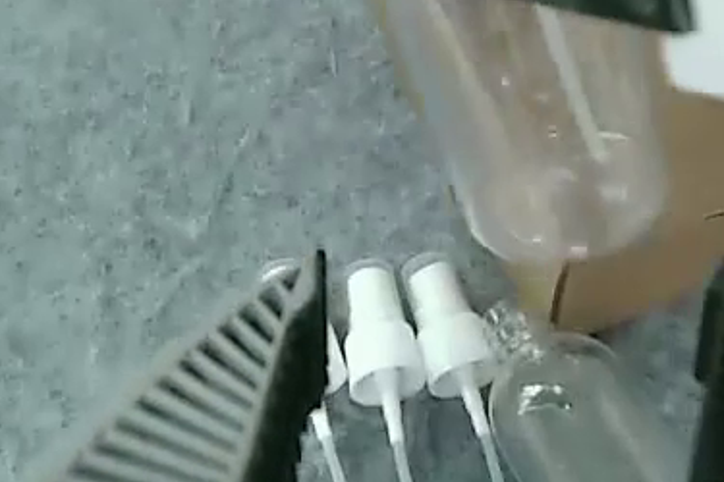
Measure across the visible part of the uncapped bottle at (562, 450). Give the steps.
Actual size ≈ 4.0 cm
Edges: (513, 476), (644, 410)
Size in pixels = √((644 - 513)² + (476 - 410)²) = 147 px
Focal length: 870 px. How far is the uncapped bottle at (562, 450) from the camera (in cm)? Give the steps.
Depth = focal length × actual size / size in pixels = 870 × 4.0 / 147 = 23.7 cm
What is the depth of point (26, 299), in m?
0.269
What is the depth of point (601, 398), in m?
0.242
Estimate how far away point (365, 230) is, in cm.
27.6
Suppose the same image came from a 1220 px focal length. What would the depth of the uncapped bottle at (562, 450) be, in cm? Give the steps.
Depth = focal length × actual size / size in pixels = 1220 × 4.0 / 147 = 33.2 cm
